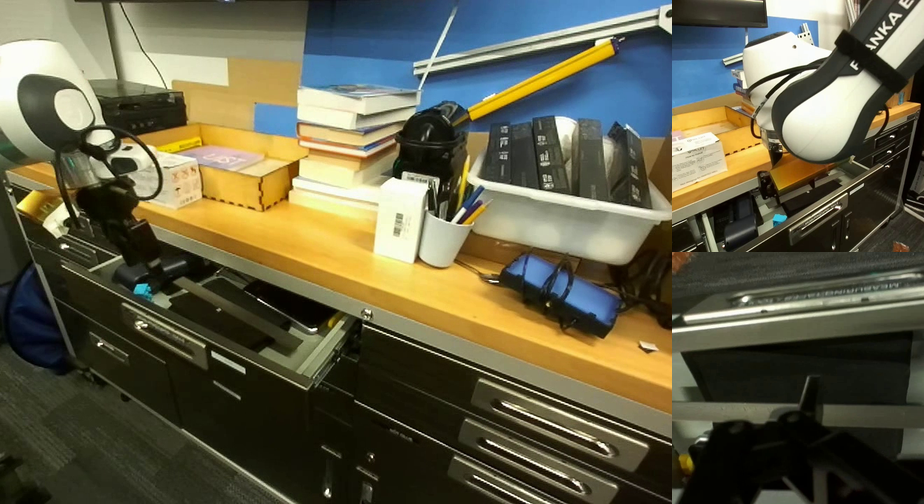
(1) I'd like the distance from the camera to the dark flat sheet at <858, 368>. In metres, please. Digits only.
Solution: 0.260
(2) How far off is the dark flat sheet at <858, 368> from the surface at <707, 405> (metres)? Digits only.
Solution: 0.158
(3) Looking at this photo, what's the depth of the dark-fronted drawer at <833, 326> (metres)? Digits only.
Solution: 0.184
